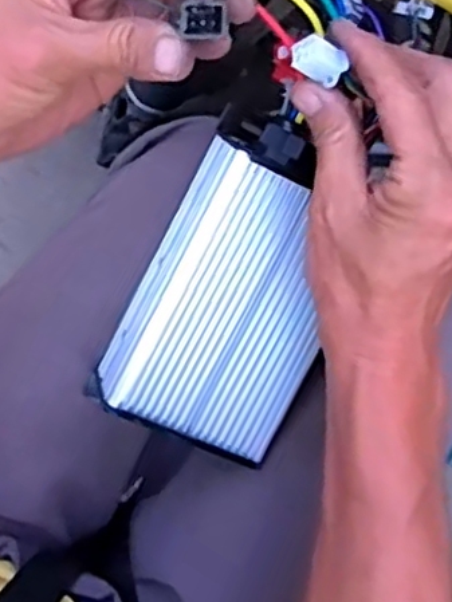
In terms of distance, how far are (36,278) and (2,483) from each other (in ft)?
0.38

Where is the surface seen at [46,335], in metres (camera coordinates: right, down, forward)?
(-0.105, 0.019, 0.496)

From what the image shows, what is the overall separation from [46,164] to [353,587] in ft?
2.25

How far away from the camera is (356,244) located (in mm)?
362

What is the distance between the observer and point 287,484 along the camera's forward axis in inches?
18.66

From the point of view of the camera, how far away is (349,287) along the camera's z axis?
14.50 inches

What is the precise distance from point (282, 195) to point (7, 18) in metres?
0.17

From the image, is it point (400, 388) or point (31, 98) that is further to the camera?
point (400, 388)

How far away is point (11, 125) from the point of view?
1.122 feet

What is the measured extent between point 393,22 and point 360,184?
0.15m

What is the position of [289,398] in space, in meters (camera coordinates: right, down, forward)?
(0.032, 0.049, 0.463)

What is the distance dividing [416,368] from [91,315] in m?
0.20

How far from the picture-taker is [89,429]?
497 mm

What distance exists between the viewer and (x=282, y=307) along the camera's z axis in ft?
1.49

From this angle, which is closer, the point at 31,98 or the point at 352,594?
the point at 31,98

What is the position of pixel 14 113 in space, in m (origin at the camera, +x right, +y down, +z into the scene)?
(-0.087, -0.077, 0.333)

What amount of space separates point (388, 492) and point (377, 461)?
12 mm

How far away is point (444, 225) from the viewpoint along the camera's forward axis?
0.34 m

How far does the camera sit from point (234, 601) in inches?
18.61

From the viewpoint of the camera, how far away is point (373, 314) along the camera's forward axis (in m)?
0.36
